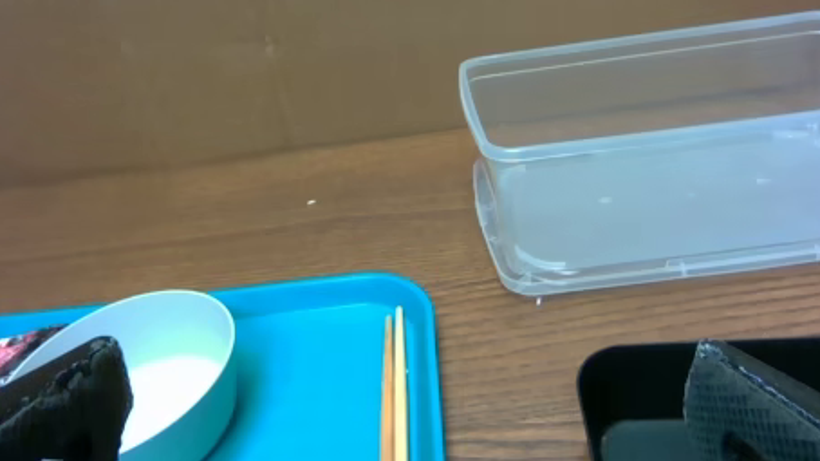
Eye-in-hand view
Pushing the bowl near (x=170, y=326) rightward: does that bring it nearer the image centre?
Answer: Yes.
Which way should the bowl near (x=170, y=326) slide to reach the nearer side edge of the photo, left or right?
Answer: Left.
